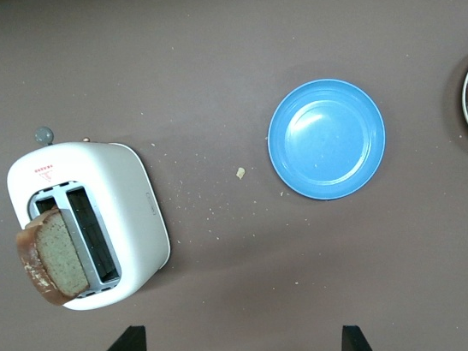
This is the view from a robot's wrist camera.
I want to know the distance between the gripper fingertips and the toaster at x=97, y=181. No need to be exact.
0.34 metres.
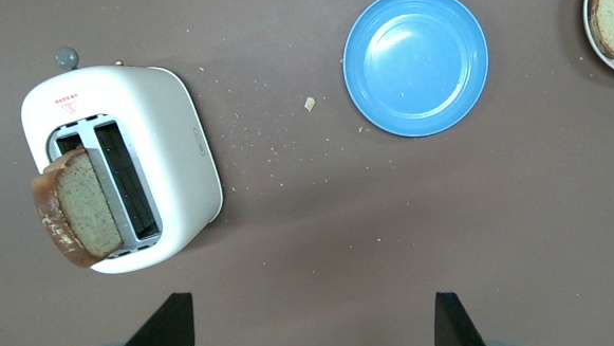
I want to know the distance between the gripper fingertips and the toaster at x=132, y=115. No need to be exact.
0.34 metres.
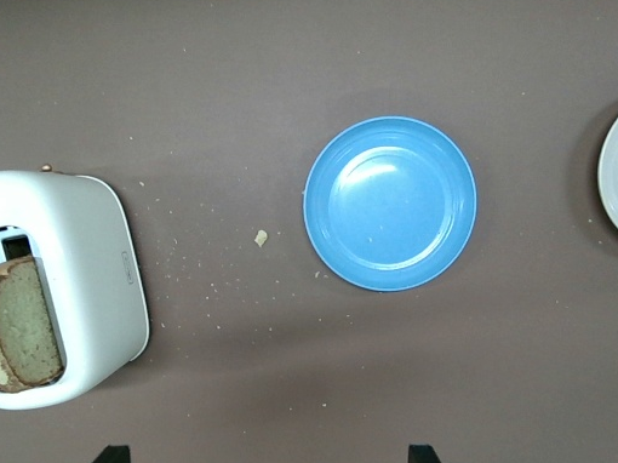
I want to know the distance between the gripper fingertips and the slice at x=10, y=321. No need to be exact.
0.31 metres.
